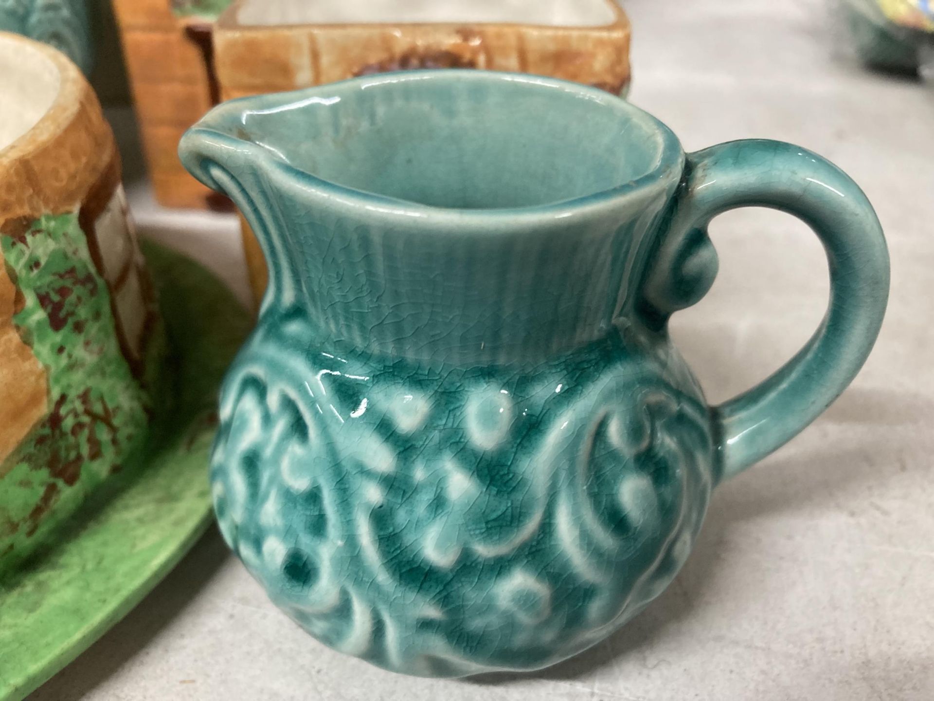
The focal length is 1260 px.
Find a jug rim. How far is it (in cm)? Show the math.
Position in the image: (399, 207)
Opposite edges: (186, 136), (683, 162)
Size in the image = √((683 − 186)² + (162 − 136)²) = 498 px
Actual size ≈ 8.0 cm
Depth = focal length × actual size / size in the image = 1260 × 8.0 / 498 = 20.2 cm
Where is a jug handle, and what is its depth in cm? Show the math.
Position in the image: (846, 268)
Opposite edges: (762, 139), (793, 436)
Size in the image = √((793 − 762)² + (436 − 139)²) = 299 px
Actual size ≈ 5.1 cm
Depth = focal length × actual size / size in the image = 1260 × 5.1 / 299 = 21.5 cm
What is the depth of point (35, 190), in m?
0.230
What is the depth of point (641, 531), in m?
0.212
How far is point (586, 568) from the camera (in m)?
0.208
